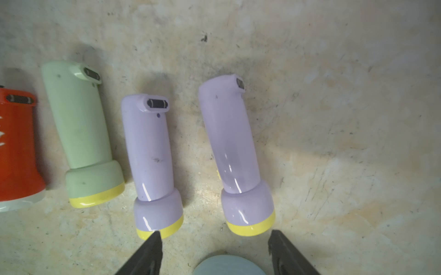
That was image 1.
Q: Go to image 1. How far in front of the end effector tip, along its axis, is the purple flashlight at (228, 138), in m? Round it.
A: 0.05
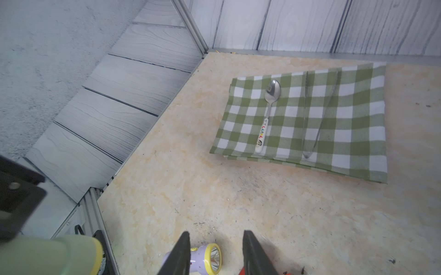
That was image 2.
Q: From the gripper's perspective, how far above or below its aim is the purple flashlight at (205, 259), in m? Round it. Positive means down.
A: 0.20
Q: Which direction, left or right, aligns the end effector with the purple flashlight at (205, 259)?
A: left
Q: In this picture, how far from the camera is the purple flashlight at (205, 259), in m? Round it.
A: 0.27
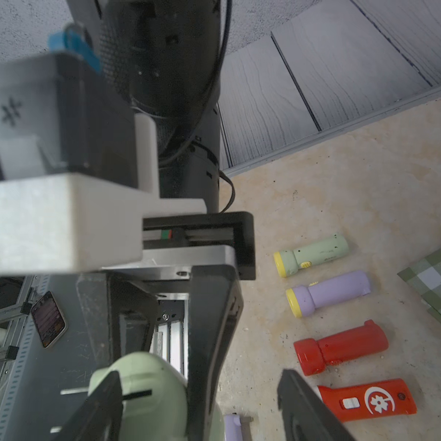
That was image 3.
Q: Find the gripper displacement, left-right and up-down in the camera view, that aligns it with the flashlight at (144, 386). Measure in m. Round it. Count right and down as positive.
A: [-0.02, 0.00]
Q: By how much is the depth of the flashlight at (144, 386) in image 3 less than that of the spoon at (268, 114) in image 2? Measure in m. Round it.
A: 0.26
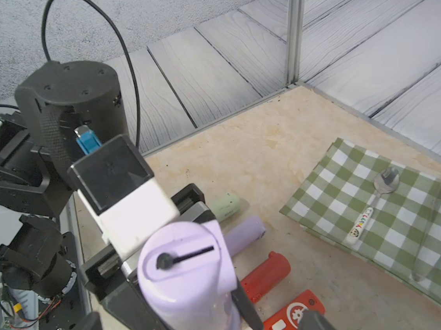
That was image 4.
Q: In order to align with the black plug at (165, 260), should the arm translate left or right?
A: left
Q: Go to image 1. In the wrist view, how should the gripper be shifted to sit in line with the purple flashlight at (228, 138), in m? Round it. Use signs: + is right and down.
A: [0.01, -0.04]
